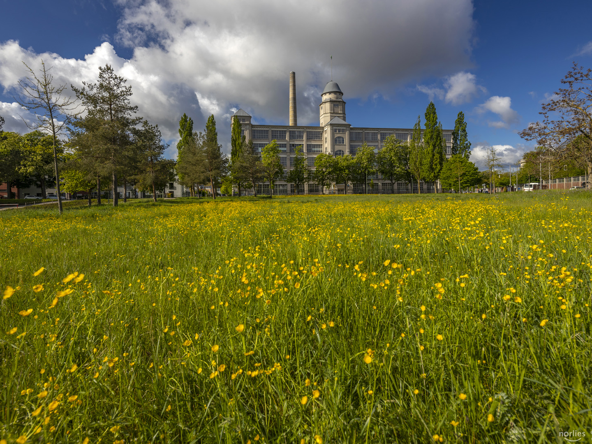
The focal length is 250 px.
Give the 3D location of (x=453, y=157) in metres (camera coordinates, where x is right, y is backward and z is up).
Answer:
(31.40, -50.47, 12.93)

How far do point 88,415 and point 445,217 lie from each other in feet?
21.4

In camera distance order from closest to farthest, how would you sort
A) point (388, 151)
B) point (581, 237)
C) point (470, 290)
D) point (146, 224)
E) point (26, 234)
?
point (470, 290) < point (581, 237) < point (26, 234) < point (146, 224) < point (388, 151)

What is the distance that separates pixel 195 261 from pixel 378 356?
3099 millimetres

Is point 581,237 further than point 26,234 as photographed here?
No

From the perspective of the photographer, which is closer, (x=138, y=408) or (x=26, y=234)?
(x=138, y=408)

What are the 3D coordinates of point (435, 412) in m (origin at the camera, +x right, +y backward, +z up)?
(0.65, -1.18, -0.88)

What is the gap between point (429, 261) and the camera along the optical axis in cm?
304

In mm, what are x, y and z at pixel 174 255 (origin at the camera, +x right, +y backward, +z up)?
(-2031, -4212, -558)

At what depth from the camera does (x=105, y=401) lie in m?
1.31

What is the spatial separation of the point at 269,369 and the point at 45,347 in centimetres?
168

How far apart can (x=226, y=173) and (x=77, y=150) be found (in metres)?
17.9

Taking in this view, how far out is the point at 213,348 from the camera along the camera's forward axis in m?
1.31

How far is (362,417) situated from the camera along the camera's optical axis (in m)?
1.21

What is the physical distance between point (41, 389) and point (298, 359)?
1.36 m

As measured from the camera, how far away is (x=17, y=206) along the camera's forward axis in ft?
87.8

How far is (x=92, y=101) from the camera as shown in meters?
22.8

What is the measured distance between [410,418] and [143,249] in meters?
4.97

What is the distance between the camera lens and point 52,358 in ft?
5.20

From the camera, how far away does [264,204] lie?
15.7 meters

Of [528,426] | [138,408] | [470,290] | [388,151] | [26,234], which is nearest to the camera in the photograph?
[528,426]

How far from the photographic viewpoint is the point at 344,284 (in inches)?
99.6

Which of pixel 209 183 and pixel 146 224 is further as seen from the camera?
pixel 209 183
